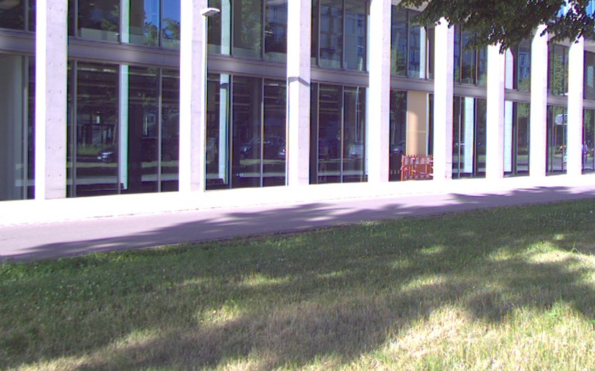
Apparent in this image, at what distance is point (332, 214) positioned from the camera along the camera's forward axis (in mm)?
12289

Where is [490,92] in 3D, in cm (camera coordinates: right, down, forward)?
(811, -377, 2615)

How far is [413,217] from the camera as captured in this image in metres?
12.4

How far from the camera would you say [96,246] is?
8.50 meters

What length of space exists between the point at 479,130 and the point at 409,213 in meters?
20.1

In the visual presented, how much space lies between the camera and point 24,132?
49.4ft

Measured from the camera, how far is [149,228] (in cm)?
1016

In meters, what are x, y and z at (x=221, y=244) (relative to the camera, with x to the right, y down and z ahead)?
(-1.11, 0.83, 9.22)

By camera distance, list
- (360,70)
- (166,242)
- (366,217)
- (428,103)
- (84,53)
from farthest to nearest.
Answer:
1. (428,103)
2. (360,70)
3. (84,53)
4. (366,217)
5. (166,242)

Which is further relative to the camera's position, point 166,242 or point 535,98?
point 535,98

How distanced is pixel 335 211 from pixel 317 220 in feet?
4.28

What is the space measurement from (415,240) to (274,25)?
89.9ft

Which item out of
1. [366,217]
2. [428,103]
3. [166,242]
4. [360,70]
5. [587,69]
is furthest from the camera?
[587,69]

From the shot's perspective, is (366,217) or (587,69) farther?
(587,69)

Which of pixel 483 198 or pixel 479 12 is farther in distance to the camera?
pixel 483 198

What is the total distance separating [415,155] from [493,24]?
1389cm

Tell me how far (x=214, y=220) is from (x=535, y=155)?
21776 mm

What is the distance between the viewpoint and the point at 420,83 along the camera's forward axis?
25.1 m

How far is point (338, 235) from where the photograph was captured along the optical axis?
997 centimetres

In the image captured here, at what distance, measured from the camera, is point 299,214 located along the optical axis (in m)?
12.2

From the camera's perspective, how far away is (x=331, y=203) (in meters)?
14.0

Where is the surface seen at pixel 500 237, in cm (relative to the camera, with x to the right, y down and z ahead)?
(312, 75, 970)

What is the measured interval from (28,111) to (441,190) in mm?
11252
